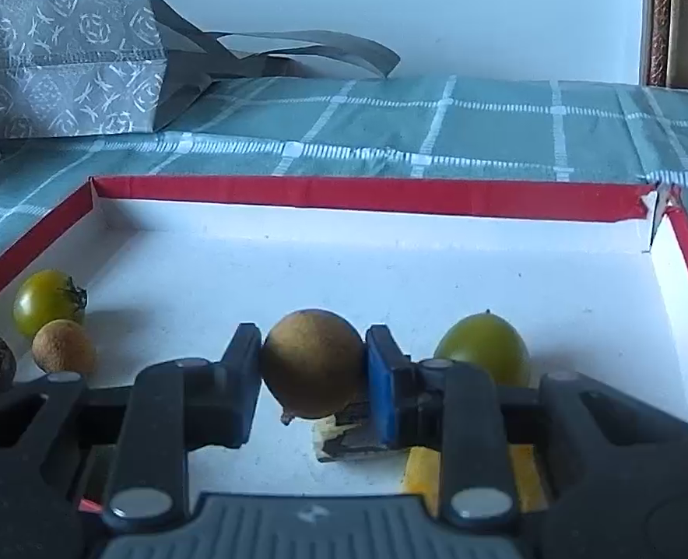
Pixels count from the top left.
Does point (329, 402) or point (180, 293) sit farther from the camera?
Answer:
Point (180, 293).
What is the depth value of point (646, 131)?
Answer:
Approximately 14.8 inches.
Verify: point (547, 300) has smaller depth from the camera than point (446, 48).
Answer:
Yes.
Point (157, 223) is how far from the camera?
Answer:
Approximately 12.6 inches.
camera to point (583, 188) distance pls
Answer:
Approximately 10.2 inches.
Using depth, how far is point (329, 402) from point (583, 188)?
Answer:
Approximately 7.5 inches.
I need the actual distance from point (446, 48) to point (547, 300), not the on-screen one.
Answer:
Approximately 18.3 inches.
